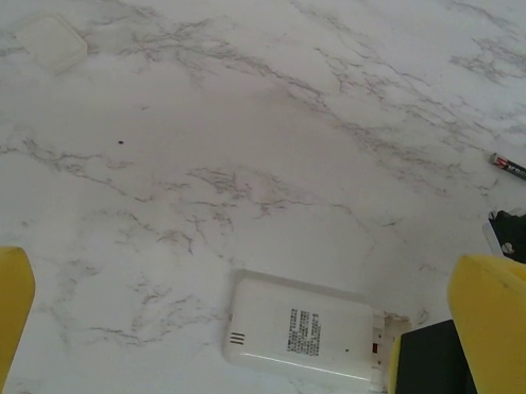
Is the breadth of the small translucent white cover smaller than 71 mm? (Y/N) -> Y
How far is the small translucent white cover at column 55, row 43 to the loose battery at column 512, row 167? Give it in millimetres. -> 421
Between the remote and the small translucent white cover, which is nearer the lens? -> remote
